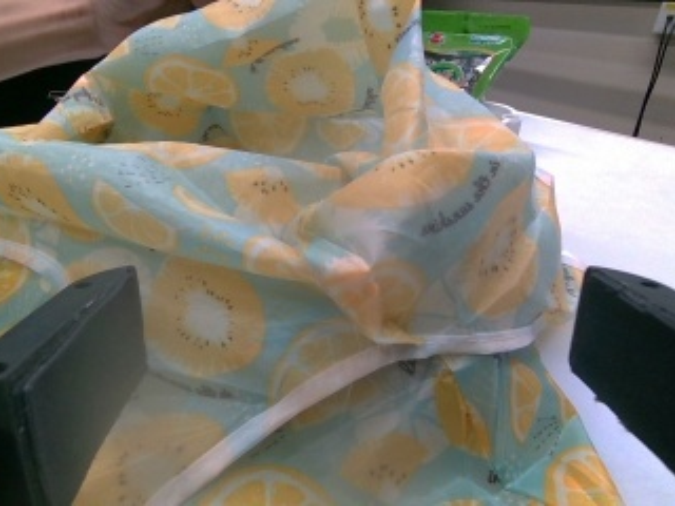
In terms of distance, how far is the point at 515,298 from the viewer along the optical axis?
16.9 centimetres

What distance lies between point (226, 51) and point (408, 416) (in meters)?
0.17

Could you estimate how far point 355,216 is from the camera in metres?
0.14

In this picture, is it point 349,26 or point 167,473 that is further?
point 349,26

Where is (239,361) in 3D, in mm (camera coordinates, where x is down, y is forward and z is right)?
(38, 157, -34)

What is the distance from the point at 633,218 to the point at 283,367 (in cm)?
28.2

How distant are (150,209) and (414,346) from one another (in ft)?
0.32

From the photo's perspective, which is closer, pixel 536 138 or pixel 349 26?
pixel 349 26

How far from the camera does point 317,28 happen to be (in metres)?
0.19

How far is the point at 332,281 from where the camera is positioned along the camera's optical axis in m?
0.13

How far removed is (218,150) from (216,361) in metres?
0.08

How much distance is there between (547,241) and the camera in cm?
18.5

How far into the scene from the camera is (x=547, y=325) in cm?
22.9

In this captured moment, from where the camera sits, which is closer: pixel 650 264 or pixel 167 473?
pixel 167 473

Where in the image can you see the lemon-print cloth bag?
(292,211)

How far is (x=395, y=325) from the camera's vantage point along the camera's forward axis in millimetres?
147

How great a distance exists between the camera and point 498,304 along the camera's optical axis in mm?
165

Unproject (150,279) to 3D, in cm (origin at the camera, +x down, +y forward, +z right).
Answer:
(0.9, 16.1, -6.7)
